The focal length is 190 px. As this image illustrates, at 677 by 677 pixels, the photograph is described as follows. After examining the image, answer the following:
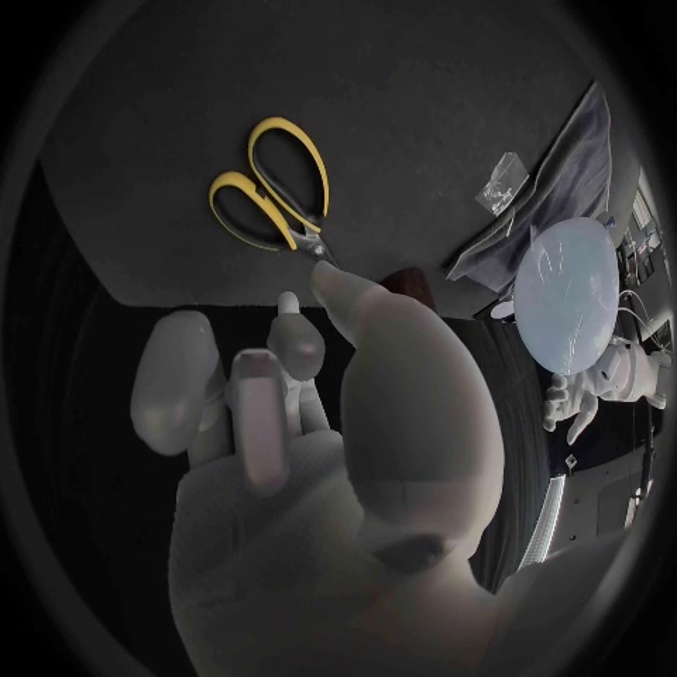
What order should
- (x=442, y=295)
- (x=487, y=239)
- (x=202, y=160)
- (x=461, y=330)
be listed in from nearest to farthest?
(x=202, y=160), (x=487, y=239), (x=442, y=295), (x=461, y=330)

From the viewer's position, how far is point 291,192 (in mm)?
136

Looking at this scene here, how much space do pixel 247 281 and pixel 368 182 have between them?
0.16m

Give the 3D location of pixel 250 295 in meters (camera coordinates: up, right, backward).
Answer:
(0.045, -0.113, -0.240)

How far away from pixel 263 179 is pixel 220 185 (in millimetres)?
32

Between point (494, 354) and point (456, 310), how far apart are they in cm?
112.0

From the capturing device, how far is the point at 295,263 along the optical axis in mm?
208

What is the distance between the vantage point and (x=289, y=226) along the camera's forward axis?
0.540ft

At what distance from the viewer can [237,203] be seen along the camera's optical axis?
5.25 inches

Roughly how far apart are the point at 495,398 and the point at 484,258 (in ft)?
3.87

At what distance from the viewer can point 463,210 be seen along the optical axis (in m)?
0.17

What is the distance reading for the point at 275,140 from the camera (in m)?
0.10

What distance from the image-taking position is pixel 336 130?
102 mm

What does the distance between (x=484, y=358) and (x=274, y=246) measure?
1353mm

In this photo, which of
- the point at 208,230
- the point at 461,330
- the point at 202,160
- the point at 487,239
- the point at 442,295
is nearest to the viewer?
the point at 202,160

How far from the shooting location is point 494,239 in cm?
18.3

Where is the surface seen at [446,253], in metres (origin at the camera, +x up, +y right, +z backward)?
(0.092, 0.155, -0.225)

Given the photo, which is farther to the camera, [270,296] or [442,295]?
[442,295]

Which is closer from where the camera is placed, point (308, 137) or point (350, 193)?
point (308, 137)

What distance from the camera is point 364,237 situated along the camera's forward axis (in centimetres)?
19.2

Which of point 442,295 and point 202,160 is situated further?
point 442,295

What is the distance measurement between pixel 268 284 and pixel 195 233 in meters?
0.10

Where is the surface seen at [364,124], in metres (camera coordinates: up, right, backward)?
(0.118, 0.021, -0.100)
